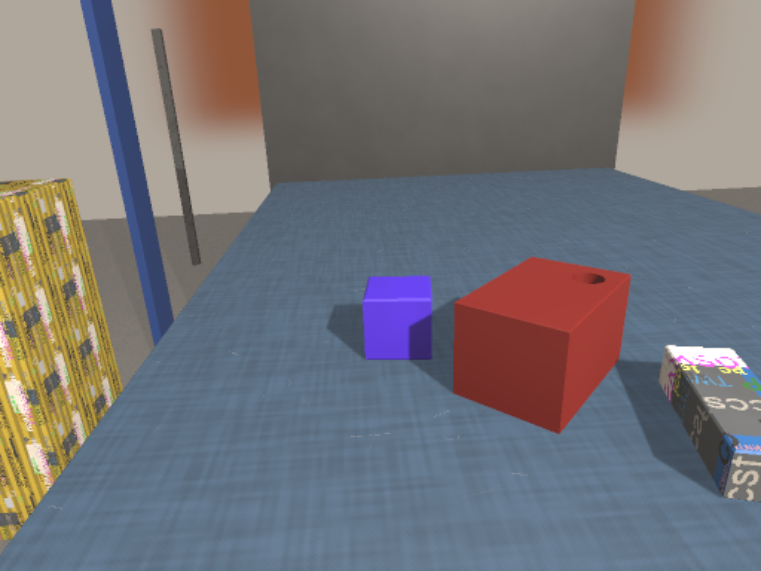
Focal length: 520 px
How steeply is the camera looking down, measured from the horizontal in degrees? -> ~21 deg
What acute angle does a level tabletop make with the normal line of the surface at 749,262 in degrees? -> ~90 deg
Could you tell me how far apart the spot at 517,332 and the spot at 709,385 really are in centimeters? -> ~8.2 cm
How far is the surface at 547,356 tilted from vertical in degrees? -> ~0 deg
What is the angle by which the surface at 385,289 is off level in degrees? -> ~0 deg
